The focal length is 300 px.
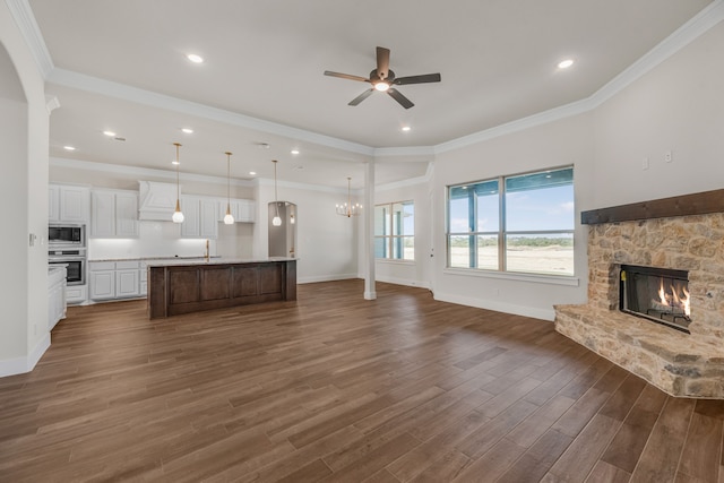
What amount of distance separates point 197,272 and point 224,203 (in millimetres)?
3200

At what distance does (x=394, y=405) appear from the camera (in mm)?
2381

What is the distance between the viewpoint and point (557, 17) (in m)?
2.73

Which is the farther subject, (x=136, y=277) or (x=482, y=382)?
(x=136, y=277)

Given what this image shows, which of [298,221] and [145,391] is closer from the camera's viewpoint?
[145,391]

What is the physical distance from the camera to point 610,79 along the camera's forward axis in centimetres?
384

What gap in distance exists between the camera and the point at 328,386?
270 centimetres

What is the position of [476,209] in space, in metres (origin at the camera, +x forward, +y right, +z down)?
(5.98, 2.26, -0.62)

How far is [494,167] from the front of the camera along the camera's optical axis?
5500mm

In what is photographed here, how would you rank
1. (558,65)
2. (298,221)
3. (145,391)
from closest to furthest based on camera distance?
(145,391)
(558,65)
(298,221)

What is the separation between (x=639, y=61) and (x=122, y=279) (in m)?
9.36

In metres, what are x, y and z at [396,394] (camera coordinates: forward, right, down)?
(2.56, 0.29, 1.28)

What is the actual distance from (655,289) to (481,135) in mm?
3492

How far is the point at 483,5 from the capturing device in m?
2.59

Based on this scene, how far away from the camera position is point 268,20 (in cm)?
278

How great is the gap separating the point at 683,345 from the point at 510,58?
324 centimetres

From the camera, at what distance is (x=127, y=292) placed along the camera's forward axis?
667 cm

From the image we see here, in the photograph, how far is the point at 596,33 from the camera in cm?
294

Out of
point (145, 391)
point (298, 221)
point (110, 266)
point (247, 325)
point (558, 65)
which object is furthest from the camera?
point (298, 221)

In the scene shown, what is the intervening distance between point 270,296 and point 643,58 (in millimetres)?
6837

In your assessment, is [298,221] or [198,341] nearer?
[198,341]

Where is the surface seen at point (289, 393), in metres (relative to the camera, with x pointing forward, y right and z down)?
(2.59, -0.62, 1.29)

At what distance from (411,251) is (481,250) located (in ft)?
10.6
